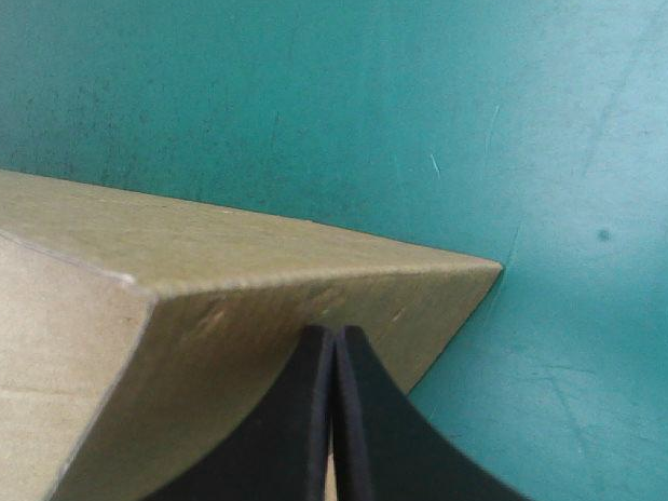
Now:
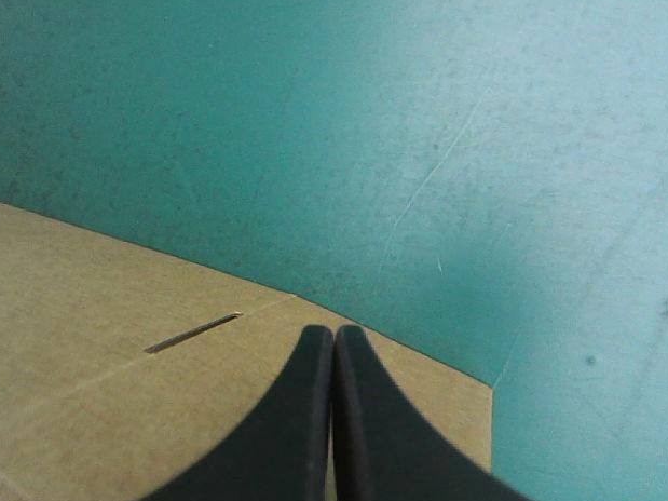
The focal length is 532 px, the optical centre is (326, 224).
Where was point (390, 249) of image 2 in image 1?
[388, 160]
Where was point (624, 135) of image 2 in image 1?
out of view
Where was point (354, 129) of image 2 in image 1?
[347, 54]
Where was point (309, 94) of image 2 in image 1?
[308, 35]
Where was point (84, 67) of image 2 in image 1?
[147, 64]
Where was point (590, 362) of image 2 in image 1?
[604, 236]
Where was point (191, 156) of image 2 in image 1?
[223, 115]
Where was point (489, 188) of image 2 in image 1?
[473, 76]
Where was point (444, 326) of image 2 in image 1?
[446, 226]
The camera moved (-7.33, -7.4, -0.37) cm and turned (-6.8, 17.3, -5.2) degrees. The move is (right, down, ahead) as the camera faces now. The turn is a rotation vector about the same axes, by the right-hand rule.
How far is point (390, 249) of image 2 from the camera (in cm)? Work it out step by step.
In image 1: (388, 160)
Lens distortion: small
With the camera's turn undone = (388, 160) rotated by (6.8, -17.3, 5.2) degrees = (234, 92)
Parallax in y = 92 - 249 = -157 px
Pixels from centre = 92 - 224 = -132 px
Depth = (focal length * move down - pixels from centre * move ahead) / parallax = (532 * (-7.4) - (-132) * (-0.37)) / (-157) = (-3936.8 - 48.84) / (-157) = -3985.64 / (-157) = 25.4 cm
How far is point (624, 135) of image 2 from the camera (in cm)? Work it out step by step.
In image 1: out of view, so can't triangulate
Depth: about 22.5 cm
